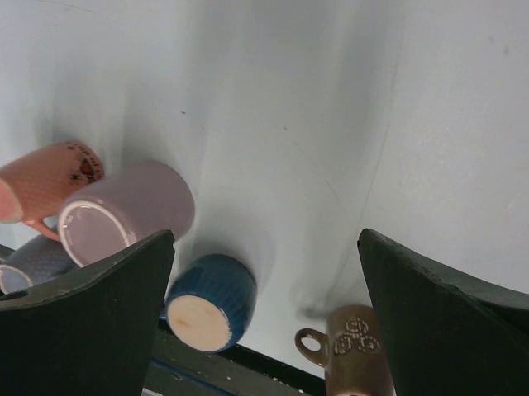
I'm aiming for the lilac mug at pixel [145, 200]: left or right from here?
left

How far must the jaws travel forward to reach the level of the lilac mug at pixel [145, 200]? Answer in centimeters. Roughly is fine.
9 cm

